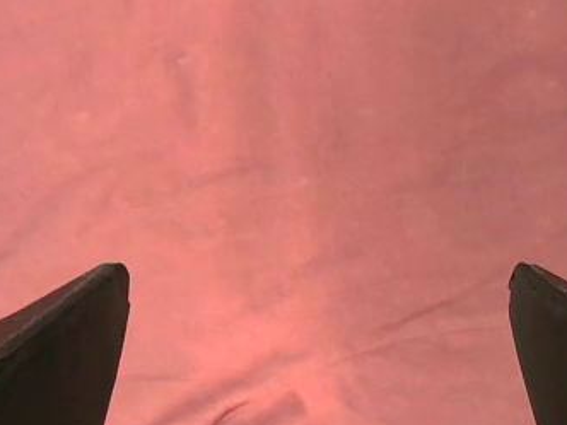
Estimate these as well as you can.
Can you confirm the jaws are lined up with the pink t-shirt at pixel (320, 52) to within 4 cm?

no

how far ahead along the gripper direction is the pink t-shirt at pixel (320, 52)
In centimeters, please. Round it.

16 cm

